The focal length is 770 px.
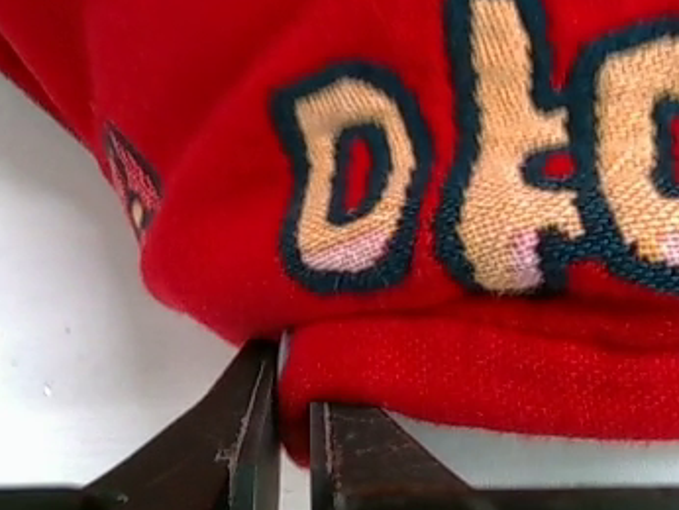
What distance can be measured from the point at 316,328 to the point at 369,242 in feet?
0.055

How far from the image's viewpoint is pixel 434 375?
11.7cm

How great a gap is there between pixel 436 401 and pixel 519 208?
3.2cm

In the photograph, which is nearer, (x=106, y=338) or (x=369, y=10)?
(x=369, y=10)

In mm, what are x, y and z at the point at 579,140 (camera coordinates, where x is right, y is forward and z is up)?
(34, 111, 16)

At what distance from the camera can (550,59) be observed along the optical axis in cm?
11.2

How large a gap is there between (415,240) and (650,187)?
0.034m

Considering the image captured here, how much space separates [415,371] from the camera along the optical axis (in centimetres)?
11.7

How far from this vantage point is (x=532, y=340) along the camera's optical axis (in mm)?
121

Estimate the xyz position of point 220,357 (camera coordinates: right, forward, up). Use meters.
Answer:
(-0.039, 0.250, -0.034)

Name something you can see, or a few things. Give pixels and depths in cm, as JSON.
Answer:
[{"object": "pillowcase", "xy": [579, 26], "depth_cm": 11.0}]

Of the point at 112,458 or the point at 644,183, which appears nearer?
the point at 644,183

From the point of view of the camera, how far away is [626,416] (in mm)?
120

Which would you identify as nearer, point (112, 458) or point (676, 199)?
point (676, 199)

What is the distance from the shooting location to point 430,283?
0.120 metres

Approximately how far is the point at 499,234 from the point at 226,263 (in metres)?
0.046

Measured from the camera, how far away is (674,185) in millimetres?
108

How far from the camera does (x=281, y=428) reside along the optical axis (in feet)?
0.396
